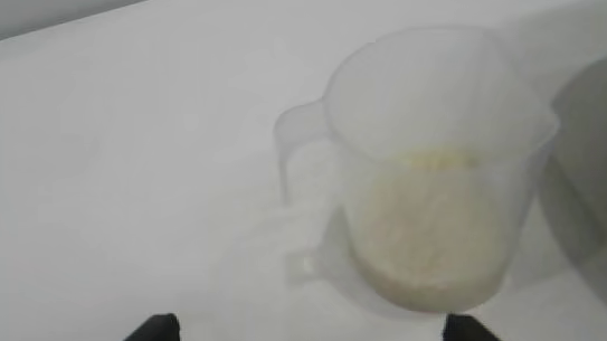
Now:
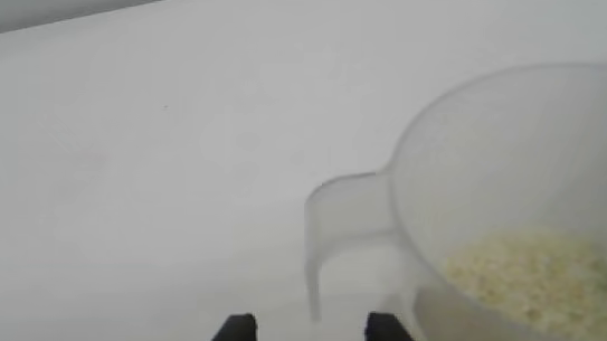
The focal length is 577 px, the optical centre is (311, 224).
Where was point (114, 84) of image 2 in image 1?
[95, 80]
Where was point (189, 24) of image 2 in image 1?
[149, 25]
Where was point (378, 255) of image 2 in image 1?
[326, 183]
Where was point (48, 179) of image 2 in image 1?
[56, 158]
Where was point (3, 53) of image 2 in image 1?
out of view
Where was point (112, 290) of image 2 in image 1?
[128, 230]
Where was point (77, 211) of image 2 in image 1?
[87, 179]
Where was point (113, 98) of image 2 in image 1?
[96, 91]
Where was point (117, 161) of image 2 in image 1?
[111, 139]
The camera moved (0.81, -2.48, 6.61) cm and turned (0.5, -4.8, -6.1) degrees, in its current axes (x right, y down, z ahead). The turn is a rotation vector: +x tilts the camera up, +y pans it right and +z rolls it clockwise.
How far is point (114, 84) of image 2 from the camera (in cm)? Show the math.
Match in image 1: (95, 80)
Lens distortion: small
Corrected for the turn = (95, 80) rotated by (-0.5, 4.8, 6.1) degrees = (164, 70)
Shift in x = 164 - 114 = 50 px
Pixels from centre = 164 - 311 = -147 px
Depth = (focal length × move right - pixels from centre × move ahead) / shift = (577 × 0.81 - (-147) × 6.61) / 50 = (467.37 - (-971.67)) / 50 = 1439.04 / 50 = 28.8 cm
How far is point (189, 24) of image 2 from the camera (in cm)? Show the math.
Match in image 1: (149, 25)
Lens distortion: small
Corrected for the turn = (149, 25) rotated by (-0.5, 4.8, 6.1) degrees = (222, 21)
Shift in x = 222 - 189 = 33 px
Pixels from centre = 222 - 311 = -89 px
Depth = (focal length × move right - pixels from centre × move ahead) / shift = (577 × 0.81 - (-89) × 6.61) / 33 = (467.37 - (-588.29)) / 33 = 1055.66 / 33 = 32.0 cm
